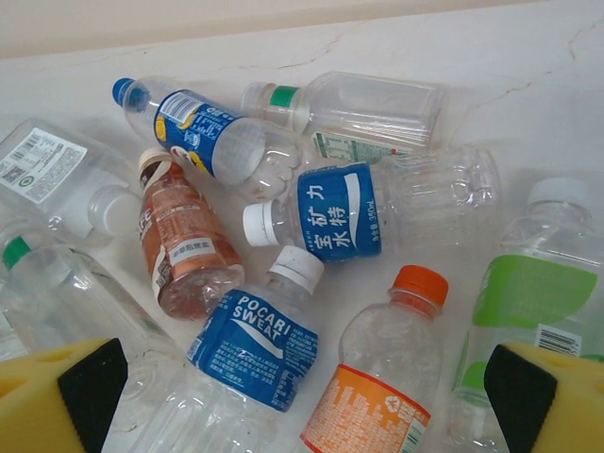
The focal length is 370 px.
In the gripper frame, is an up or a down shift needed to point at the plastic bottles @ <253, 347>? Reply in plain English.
In the gripper's own frame, the vertical direction toward the plastic bottles @ <253, 347> is down.

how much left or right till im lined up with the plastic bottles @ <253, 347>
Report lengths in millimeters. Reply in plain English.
For the plastic bottles @ <253, 347>: 26 millimetres to the left.

